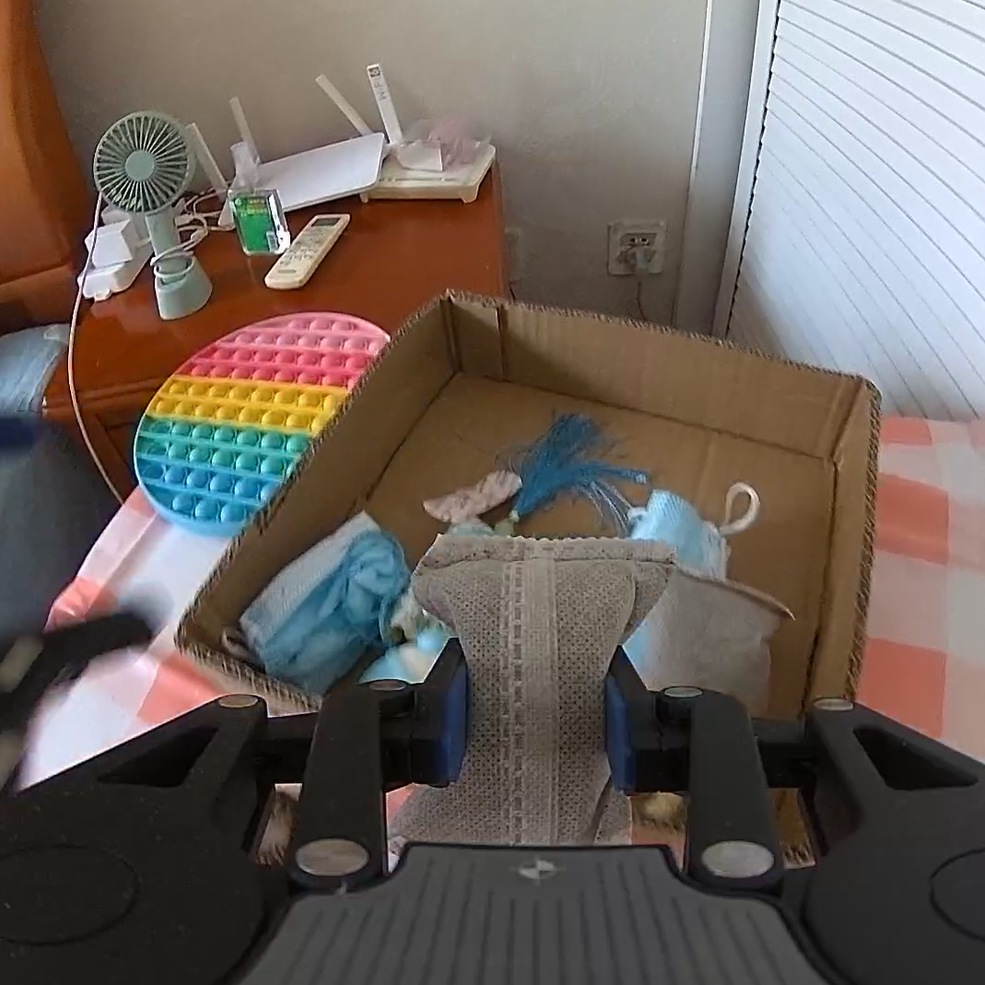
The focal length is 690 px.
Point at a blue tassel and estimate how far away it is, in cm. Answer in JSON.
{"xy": [557, 464], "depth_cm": 37.9}
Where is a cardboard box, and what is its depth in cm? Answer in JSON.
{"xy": [475, 377], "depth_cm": 42.8}
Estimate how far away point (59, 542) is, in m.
0.60
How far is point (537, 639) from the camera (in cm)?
11.7
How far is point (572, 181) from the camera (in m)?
0.88
